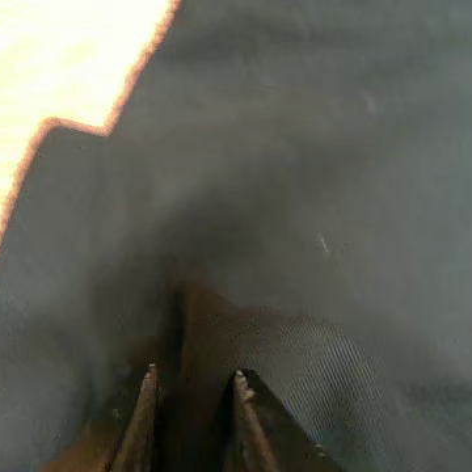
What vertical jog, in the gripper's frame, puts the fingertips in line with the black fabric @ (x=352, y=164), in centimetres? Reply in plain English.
You'd move 2.1 centimetres up.
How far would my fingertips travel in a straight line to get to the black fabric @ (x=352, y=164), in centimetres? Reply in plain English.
12.2 centimetres, roughly.
